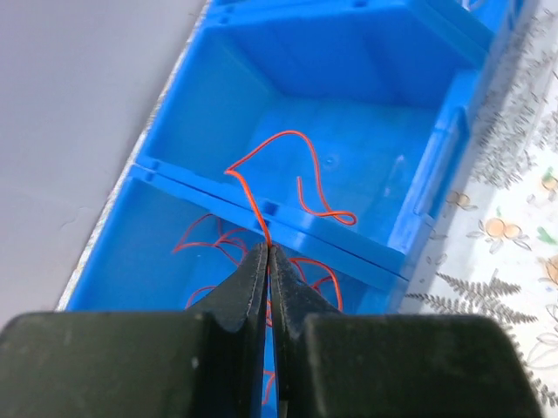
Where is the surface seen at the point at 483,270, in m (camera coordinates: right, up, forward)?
(0.142, -0.039, 0.228)

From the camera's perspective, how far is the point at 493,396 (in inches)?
1.14

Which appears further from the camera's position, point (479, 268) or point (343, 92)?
point (343, 92)

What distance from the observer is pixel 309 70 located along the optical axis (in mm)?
303

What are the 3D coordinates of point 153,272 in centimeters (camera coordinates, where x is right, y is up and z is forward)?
(-11.9, -6.0, 34.3)

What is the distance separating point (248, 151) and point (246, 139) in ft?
0.045

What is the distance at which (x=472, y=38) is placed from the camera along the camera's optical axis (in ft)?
0.674

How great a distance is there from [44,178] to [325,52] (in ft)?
1.386

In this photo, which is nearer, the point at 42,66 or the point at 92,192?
the point at 42,66

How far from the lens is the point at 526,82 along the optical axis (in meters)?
0.248

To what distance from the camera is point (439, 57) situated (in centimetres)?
21.6

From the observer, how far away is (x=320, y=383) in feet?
0.099

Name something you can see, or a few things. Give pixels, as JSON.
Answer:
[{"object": "thin red cable", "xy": [299, 185]}]

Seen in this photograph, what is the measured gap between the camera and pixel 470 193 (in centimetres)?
24.7

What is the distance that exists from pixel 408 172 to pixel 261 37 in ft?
0.546

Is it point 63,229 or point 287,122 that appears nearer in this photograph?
point 287,122

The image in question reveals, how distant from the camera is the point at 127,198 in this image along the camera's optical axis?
303 millimetres

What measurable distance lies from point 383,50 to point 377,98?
6.8 centimetres
